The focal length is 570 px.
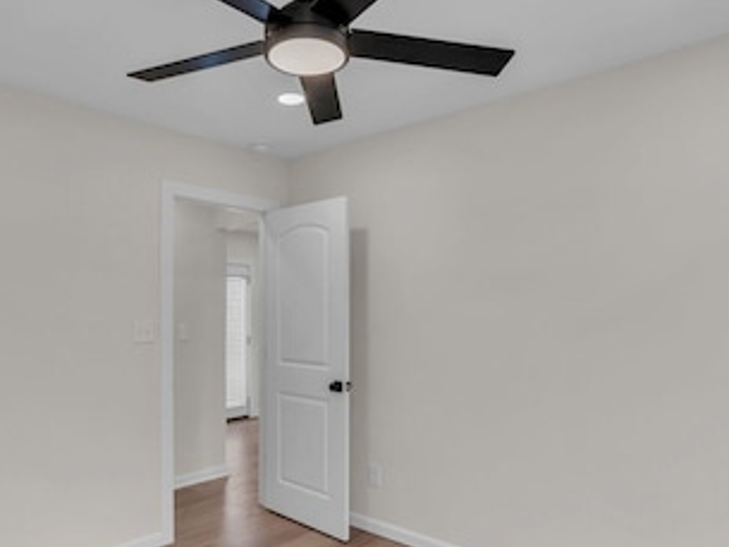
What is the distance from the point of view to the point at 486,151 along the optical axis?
3055 millimetres

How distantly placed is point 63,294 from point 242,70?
54.9 inches

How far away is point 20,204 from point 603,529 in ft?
10.1

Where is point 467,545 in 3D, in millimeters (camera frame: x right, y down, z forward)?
(524, 1445, 2972)

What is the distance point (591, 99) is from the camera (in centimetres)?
274

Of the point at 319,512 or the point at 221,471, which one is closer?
the point at 319,512

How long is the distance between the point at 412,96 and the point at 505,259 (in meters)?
0.94

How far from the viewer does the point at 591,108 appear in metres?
2.73

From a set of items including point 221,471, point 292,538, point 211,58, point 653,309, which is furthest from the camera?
point 221,471

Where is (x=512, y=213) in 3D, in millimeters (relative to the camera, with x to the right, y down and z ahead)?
(719, -287, 2952)

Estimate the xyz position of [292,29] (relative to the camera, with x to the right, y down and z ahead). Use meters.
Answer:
(-0.20, -0.63, 1.52)

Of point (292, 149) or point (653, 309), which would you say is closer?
point (653, 309)

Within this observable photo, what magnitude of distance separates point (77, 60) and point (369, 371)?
2.22m

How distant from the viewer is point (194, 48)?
89.5 inches

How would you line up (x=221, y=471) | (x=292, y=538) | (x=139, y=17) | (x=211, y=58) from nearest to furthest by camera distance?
1. (x=211, y=58)
2. (x=139, y=17)
3. (x=292, y=538)
4. (x=221, y=471)

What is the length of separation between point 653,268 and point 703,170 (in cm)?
42

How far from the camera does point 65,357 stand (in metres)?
2.70

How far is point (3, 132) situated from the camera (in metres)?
2.57

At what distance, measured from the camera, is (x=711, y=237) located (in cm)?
240

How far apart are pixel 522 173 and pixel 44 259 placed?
2.38 meters

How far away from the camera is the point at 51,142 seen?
273cm

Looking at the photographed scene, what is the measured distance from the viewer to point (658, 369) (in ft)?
8.15

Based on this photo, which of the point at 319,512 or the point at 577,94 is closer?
the point at 577,94
